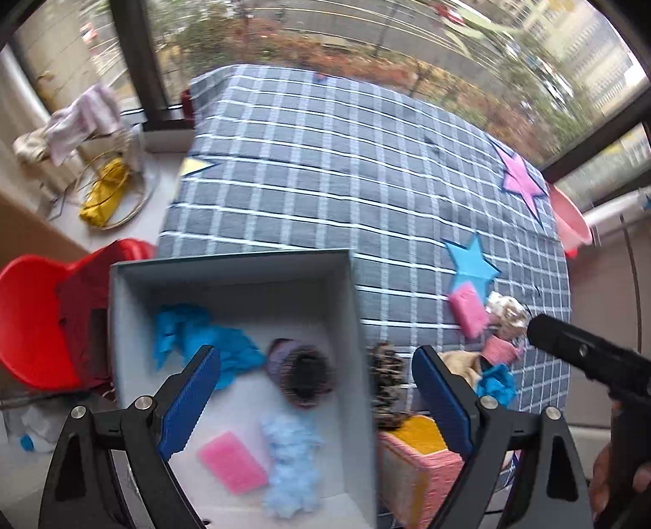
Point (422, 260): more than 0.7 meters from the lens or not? no
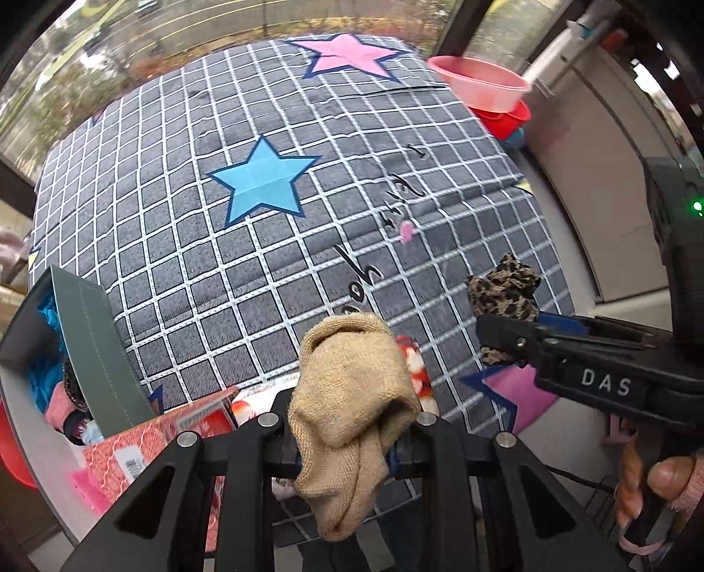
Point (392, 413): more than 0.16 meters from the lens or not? no
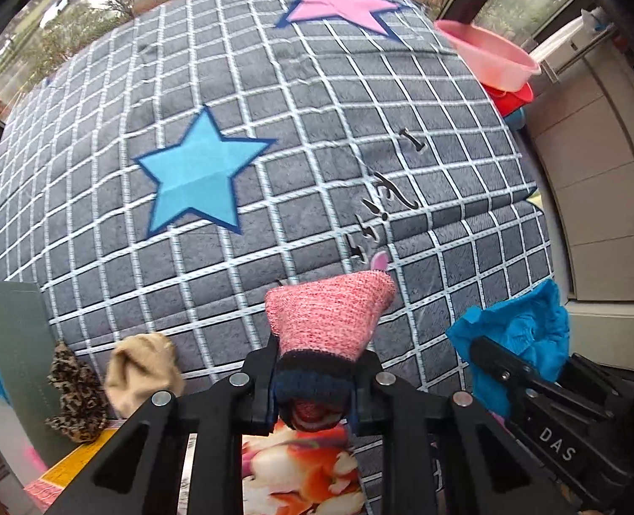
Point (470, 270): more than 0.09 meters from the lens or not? yes
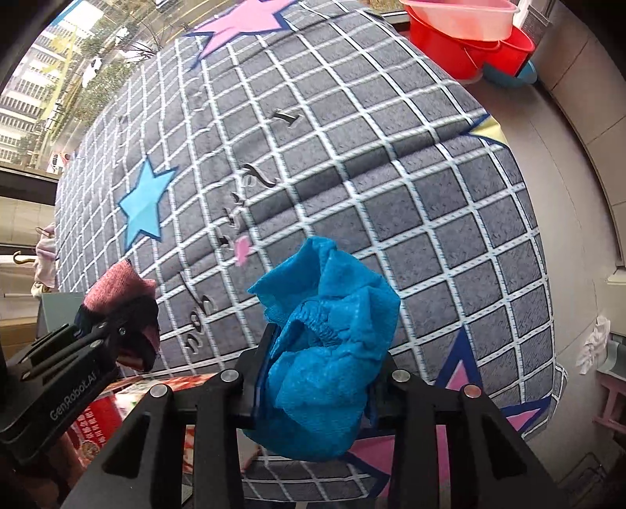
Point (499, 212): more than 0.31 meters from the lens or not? no
